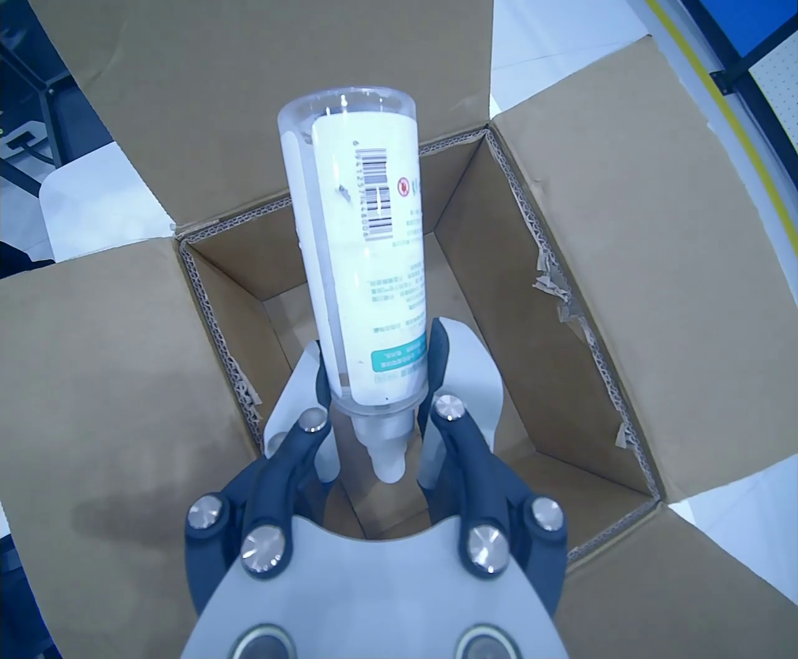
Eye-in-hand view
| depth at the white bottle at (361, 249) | 0.083 m |
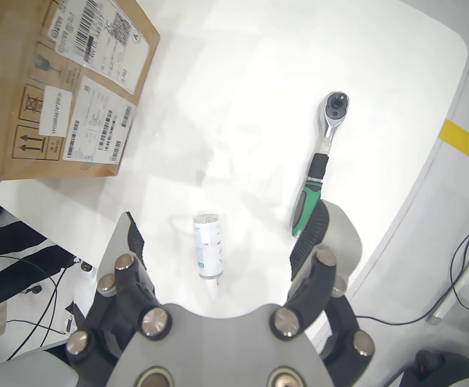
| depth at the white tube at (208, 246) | 0.266 m |
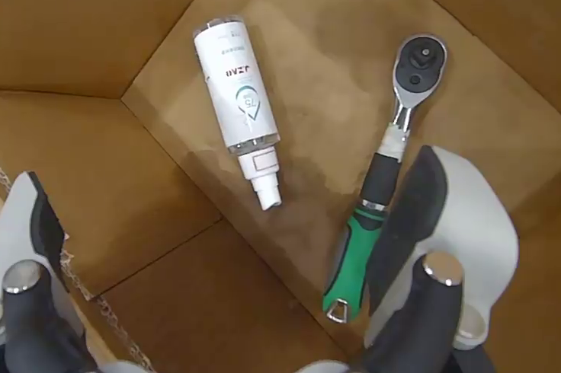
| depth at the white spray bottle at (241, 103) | 0.248 m |
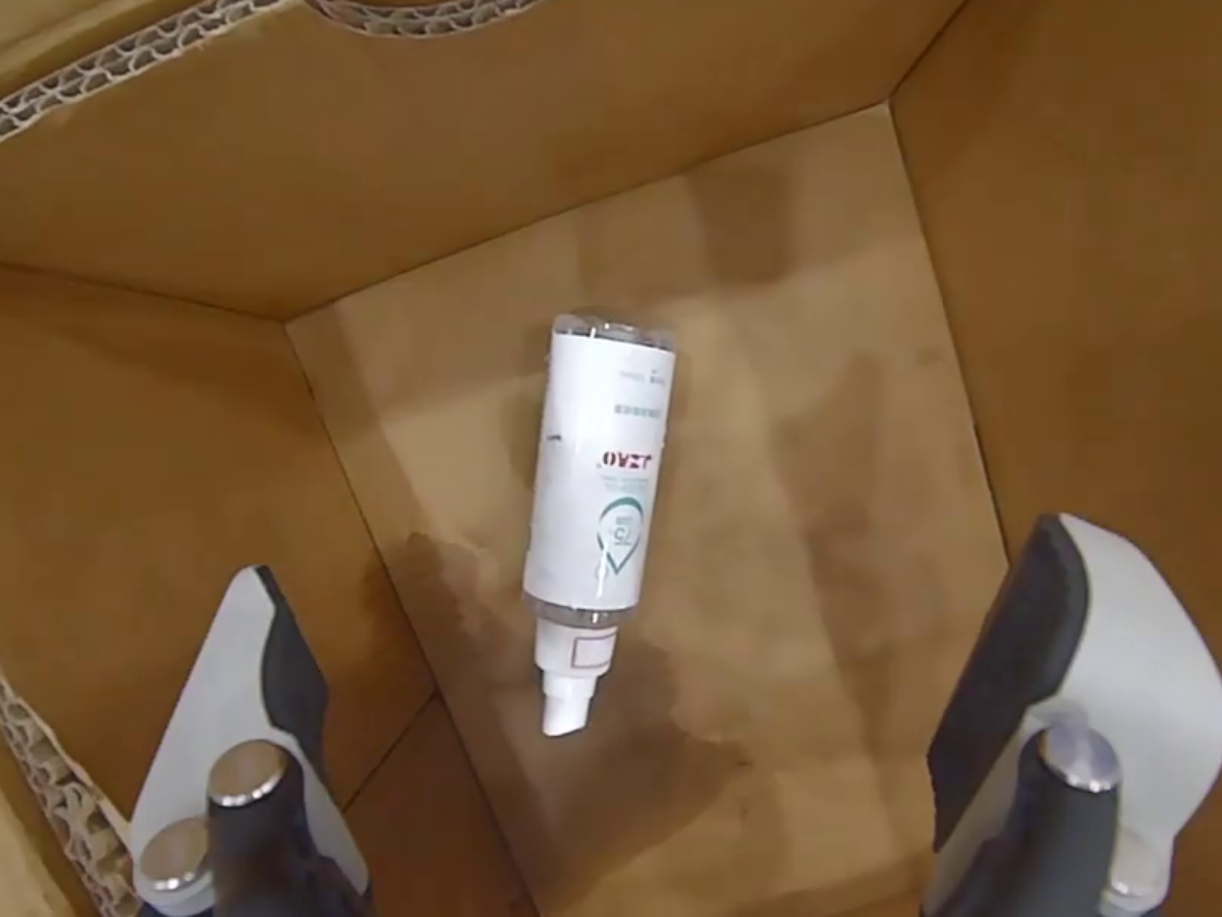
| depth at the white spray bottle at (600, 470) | 0.218 m |
